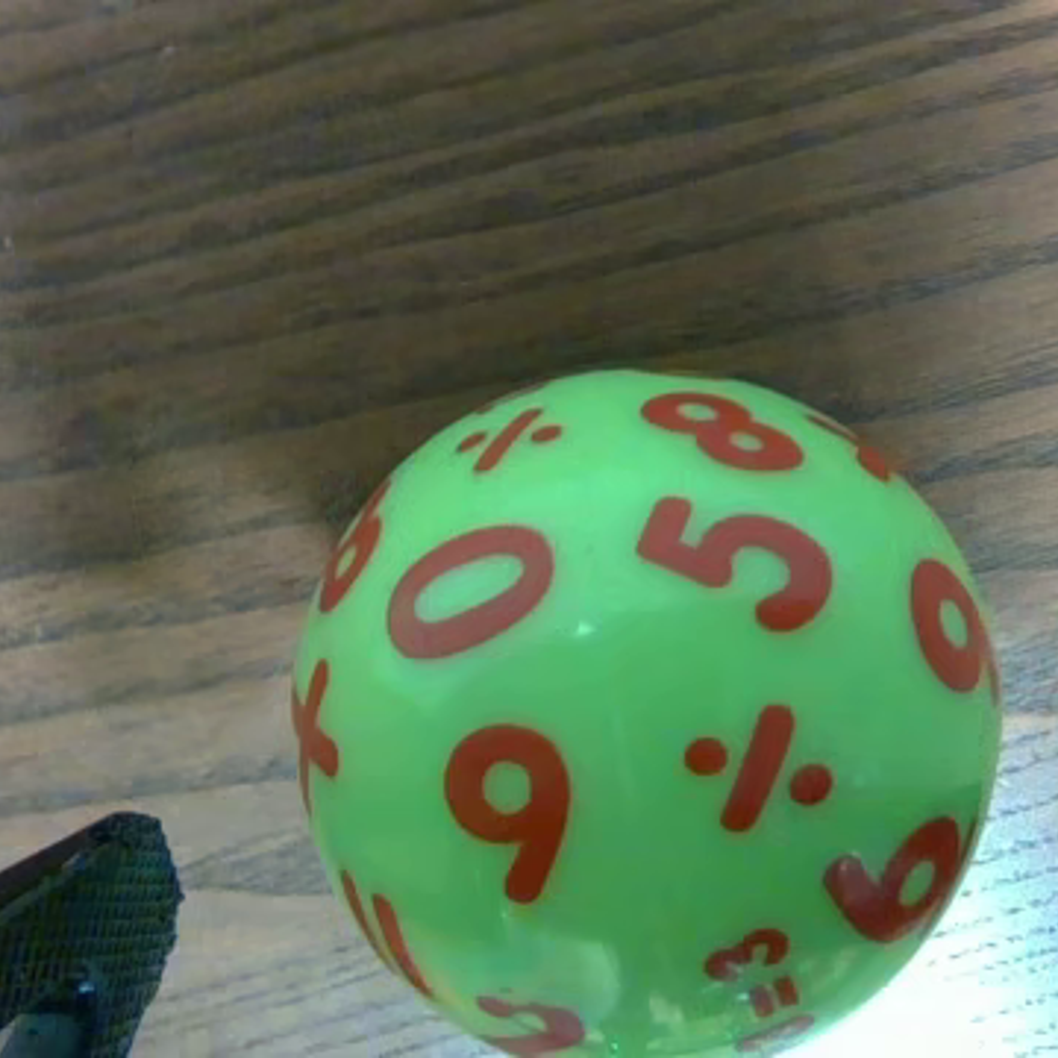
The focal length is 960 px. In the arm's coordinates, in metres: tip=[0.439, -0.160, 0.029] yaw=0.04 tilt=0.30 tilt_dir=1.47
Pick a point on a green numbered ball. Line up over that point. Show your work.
Green numbered ball: at (650, 686)
Spot straight below the gripper: (600, 869)
Gap right in the picture ≈ 0.002 m
Gap up in the picture ≈ 0.028 m
Picture right, in the arm's axes = (cos(yaw), sin(yaw)) = (cos(0.04), sin(0.04)) = (0.999, 0.040)
Picture up, in the arm's axes = (-sin(yaw), cos(yaw)) = (-0.040, 0.999)
Move = gap right * picture right + gap up * picture up = 0.002 * (0.999, 0.040) + 0.028 * (-0.040, 0.999) = (0.001, 0.028) m
New position = tip + move = (0.439, -0.160) + (0.001, 0.028) = (0.440, -0.132) m
Length of the move = sqrt(0.001^2 + 0.028^2) = 0.028 m
Lined up to begin with (within 0.02 m)? 0.028 >= 0.02, so no
